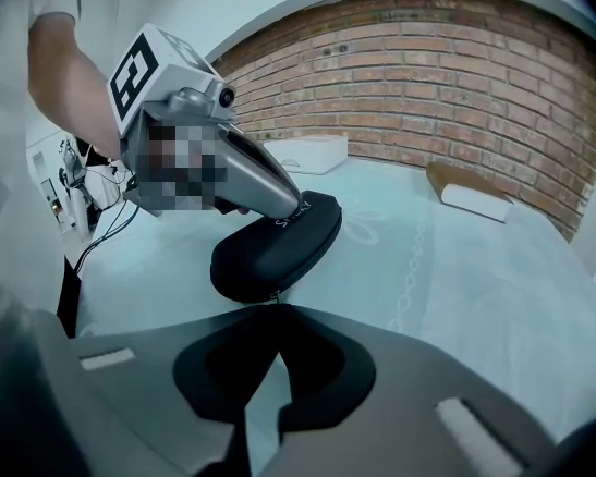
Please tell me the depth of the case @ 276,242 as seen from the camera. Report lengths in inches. 4.7 inches
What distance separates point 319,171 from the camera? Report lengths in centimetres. 40.9 centimetres
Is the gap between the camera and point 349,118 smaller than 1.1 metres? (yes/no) Yes
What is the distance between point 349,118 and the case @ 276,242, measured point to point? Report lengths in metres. 0.681 metres
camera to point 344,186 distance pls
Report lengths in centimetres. 34.6 centimetres
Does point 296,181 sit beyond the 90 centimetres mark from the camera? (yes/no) No
